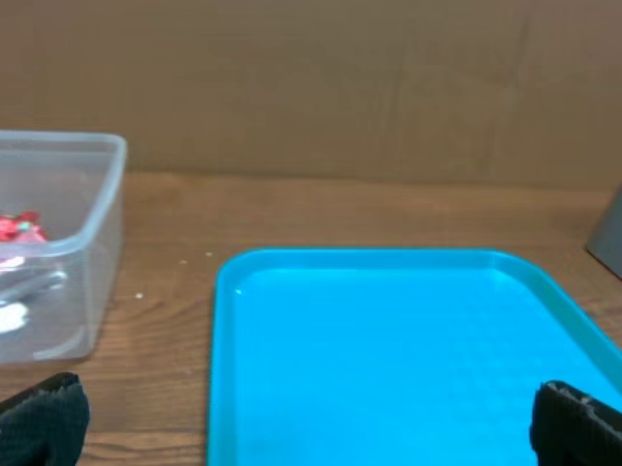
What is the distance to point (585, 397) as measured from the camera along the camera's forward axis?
3.28 inches

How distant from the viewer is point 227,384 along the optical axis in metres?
0.302

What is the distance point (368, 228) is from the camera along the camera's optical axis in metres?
0.518

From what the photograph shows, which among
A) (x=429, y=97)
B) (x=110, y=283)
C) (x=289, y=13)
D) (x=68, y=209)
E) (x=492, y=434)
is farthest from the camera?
(x=429, y=97)

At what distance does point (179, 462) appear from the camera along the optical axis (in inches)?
10.27

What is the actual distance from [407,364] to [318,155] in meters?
0.336

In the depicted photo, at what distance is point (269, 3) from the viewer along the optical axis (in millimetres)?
508

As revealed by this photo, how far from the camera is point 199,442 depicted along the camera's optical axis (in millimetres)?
273

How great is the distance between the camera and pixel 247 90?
21.83 inches

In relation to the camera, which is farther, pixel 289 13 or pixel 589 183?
pixel 589 183

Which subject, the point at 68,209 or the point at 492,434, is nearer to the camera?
the point at 492,434

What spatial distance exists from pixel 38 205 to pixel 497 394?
411mm

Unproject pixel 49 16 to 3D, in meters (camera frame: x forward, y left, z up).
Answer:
(0.491, 0.276, 0.228)

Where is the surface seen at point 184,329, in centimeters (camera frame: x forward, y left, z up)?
(35.2, 9.5, -7.3)

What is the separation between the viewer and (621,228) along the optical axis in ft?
1.577

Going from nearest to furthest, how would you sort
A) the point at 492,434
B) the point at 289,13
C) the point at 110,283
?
the point at 492,434 < the point at 110,283 < the point at 289,13

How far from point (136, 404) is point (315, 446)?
11.4 centimetres

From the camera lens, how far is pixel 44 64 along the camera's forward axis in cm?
51.4

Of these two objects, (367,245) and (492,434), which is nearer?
(492,434)

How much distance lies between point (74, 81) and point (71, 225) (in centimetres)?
19.4

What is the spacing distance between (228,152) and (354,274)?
0.841ft

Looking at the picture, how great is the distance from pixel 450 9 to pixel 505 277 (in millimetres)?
311

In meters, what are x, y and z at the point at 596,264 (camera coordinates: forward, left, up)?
(0.498, -0.307, -0.034)
